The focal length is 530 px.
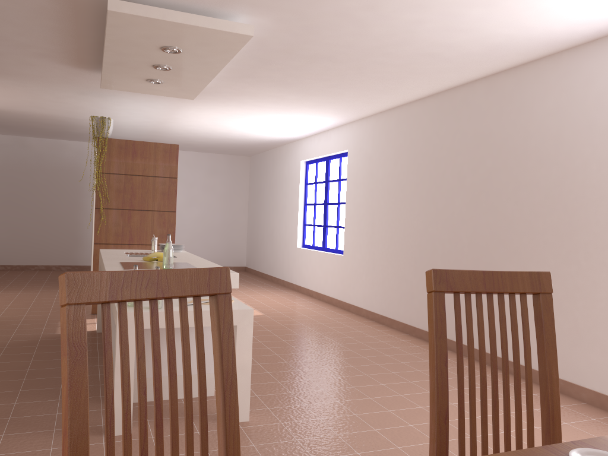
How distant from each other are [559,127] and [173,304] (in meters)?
3.02

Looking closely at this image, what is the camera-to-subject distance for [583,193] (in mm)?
3692

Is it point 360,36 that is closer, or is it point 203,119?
point 360,36

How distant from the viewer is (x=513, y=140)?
4.33 meters

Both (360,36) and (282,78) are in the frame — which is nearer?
(360,36)

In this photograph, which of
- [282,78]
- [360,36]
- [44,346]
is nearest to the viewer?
[360,36]

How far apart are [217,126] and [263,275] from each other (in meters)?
3.47

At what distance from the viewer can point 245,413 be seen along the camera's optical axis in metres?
3.01

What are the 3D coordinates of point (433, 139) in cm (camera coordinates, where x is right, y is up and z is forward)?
(131, 90, 533)

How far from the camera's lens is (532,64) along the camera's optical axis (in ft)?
13.7

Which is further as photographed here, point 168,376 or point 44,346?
point 44,346

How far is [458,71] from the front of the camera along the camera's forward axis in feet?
14.8

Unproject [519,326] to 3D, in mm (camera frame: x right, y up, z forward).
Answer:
(1716, -788, 4197)

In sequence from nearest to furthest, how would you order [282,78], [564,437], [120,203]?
1. [564,437]
2. [282,78]
3. [120,203]

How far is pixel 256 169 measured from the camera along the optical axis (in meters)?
11.0

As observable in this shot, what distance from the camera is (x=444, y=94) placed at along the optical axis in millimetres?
5197

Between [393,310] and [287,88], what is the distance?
2.68m

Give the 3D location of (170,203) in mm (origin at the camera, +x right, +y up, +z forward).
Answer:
(-1579, 285, 6238)

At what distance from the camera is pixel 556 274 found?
3.88 meters

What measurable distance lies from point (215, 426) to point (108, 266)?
131cm

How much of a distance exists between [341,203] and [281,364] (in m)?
3.62

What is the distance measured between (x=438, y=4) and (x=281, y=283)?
22.0ft

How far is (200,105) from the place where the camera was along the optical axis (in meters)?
6.36
